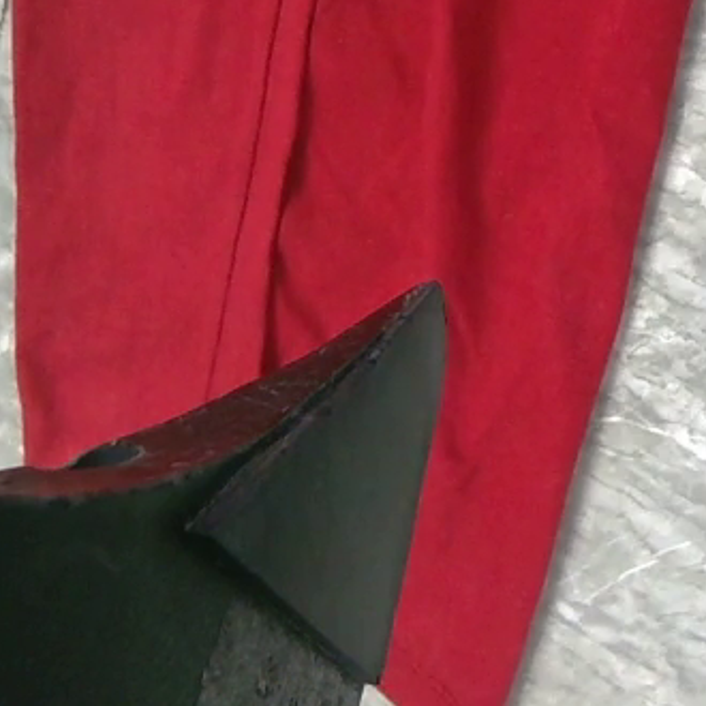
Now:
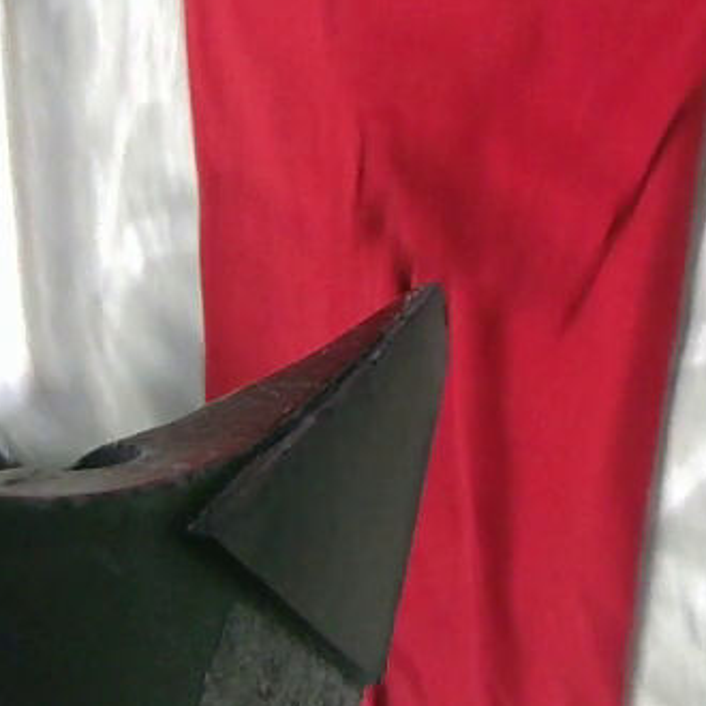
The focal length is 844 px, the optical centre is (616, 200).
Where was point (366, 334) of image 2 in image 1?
on the gripper
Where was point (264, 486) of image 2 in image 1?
on the gripper
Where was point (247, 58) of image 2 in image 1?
out of view
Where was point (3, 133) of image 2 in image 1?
out of view
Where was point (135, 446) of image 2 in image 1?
on the gripper
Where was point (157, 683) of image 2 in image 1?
on the gripper
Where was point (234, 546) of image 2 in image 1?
on the gripper
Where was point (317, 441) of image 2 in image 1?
on the gripper
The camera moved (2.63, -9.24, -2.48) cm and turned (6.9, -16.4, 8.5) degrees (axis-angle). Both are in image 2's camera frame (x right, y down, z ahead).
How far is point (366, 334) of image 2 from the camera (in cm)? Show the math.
Same point in image 1: it moves with the camera, so can't triangulate
Depth ≈ 11.8 cm
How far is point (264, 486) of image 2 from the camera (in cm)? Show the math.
Same point in image 1: it moves with the camera, so can't triangulate
Depth ≈ 7.4 cm
